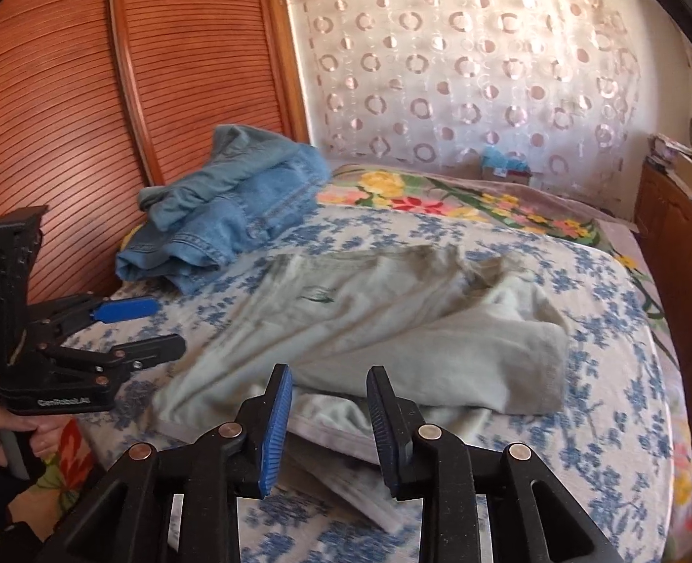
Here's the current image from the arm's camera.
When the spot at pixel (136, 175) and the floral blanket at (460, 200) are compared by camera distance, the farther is the floral blanket at (460, 200).
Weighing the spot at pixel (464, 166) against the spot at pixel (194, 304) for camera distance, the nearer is the spot at pixel (194, 304).
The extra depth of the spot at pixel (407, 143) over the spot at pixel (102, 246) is 128.6cm.
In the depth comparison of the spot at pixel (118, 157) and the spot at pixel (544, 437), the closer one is the spot at pixel (544, 437).
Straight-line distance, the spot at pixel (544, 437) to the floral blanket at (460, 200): 112.9cm.
